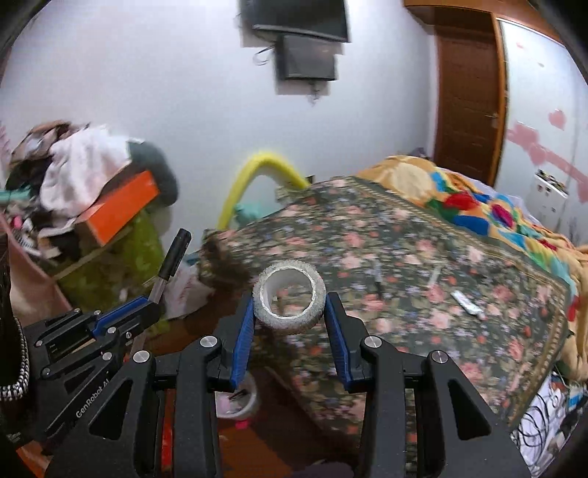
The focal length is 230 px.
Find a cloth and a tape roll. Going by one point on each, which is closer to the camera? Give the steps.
Cloth: pixel (105, 158), depth ≈ 48.3 cm
Tape roll: pixel (282, 274), depth ≈ 13.2 cm
Comparison: 13.2 < 48.3
Closer to the camera: tape roll
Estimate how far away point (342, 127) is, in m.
1.435
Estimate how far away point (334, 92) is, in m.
1.249
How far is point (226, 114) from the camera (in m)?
0.980
